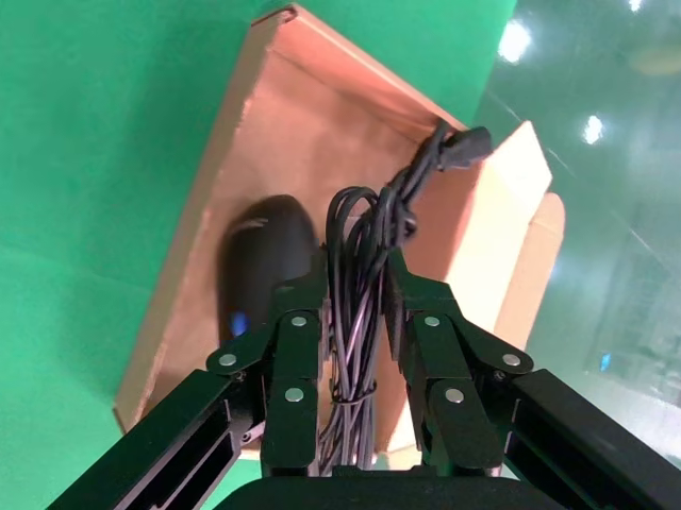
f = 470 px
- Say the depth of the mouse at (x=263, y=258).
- Approximately 245 millimeters.
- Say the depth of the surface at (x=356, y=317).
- Approximately 144 millimeters.
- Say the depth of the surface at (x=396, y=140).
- Approximately 347 millimeters.
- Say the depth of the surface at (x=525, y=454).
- Approximately 93 millimeters.
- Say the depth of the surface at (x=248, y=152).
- Approximately 278 millimeters.
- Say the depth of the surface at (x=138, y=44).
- Approximately 236 millimeters.
